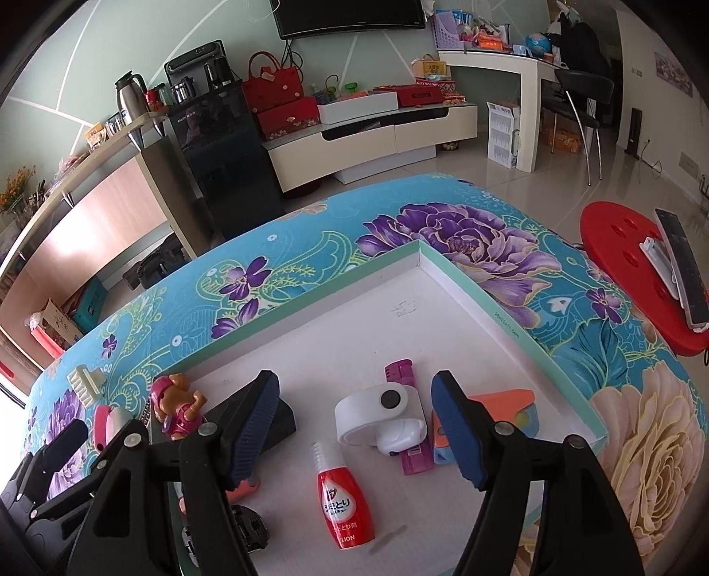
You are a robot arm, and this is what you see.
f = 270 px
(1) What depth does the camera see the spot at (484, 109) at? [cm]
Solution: 156.6
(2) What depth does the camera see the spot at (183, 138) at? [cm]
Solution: 77.4
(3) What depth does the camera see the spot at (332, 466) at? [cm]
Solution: 14.4
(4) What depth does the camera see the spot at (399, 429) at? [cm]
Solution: 14.0
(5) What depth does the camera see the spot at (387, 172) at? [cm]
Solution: 139.9
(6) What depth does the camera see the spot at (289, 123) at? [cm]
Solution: 110.9
